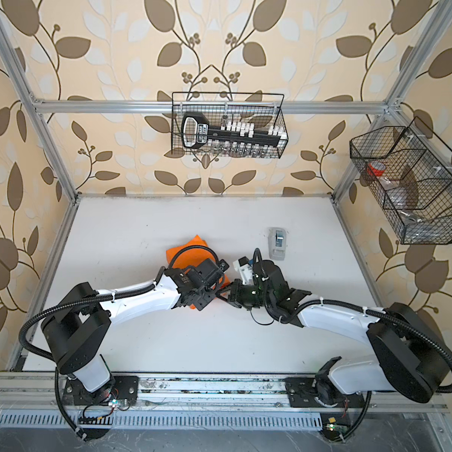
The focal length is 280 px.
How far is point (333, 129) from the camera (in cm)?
100.9
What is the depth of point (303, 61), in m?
0.835
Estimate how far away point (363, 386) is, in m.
0.566
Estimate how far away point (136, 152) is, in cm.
109.2
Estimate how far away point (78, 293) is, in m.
0.472
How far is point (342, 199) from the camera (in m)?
1.237
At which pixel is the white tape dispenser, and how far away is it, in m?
(277, 236), 1.023 m
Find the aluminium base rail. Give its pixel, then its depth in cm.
(18, 400), 74.2 cm
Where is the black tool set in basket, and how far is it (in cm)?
(196, 132), 86.1 cm
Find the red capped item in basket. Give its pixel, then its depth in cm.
(375, 167), 88.8 cm
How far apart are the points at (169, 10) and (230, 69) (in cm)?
23.2
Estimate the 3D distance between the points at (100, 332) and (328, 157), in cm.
105.8
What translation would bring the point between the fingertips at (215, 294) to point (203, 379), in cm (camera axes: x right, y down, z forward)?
-4.0, 22.3, -6.7
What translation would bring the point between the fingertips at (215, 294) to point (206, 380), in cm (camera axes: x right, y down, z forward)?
-3.0, 22.6, -6.9
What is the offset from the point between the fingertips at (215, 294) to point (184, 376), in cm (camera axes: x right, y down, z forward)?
-9.4, 21.5, -6.6
